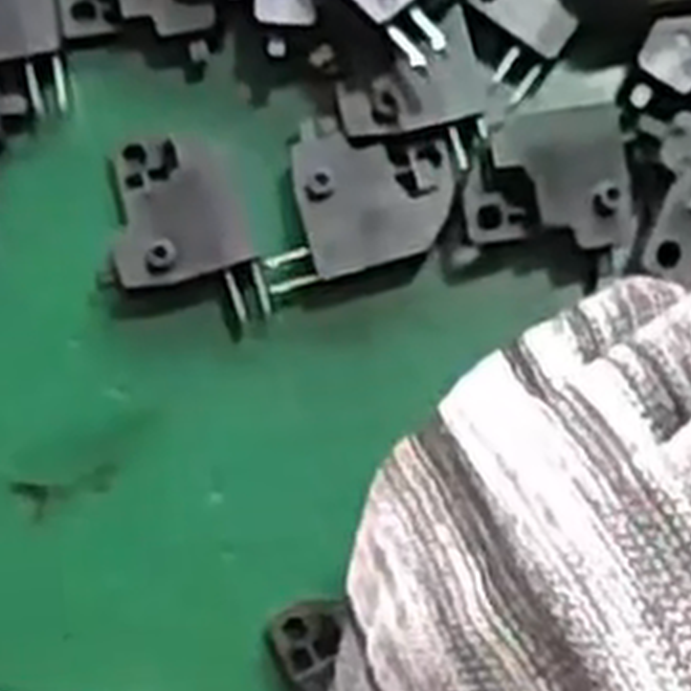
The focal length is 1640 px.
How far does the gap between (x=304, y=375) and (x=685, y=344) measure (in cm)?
9.9

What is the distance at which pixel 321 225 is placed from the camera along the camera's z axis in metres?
0.282

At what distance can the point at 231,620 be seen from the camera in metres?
0.282

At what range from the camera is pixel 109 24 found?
29.2 cm

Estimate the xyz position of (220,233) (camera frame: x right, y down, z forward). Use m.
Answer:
(-0.022, -0.019, 0.287)

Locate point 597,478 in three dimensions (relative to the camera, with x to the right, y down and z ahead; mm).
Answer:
(30, 16, 194)

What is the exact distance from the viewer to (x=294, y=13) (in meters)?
0.286

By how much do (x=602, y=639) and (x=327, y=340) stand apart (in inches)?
4.55

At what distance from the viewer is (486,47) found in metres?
0.289

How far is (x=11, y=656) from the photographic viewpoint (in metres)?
0.283

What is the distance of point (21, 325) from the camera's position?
0.290 metres

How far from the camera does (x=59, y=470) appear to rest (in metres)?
0.287

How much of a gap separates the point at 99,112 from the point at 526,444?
0.123 meters

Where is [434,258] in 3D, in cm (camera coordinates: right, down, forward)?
(1.6, -1.5, 29.0)

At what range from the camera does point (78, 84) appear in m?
0.293
